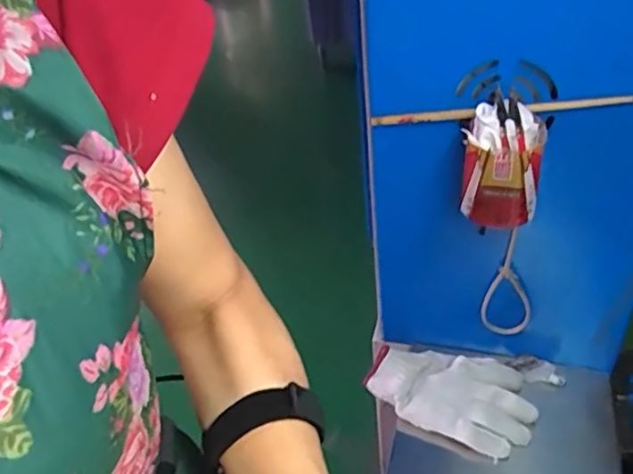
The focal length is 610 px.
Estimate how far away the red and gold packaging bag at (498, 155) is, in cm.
54.3
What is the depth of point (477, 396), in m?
0.692
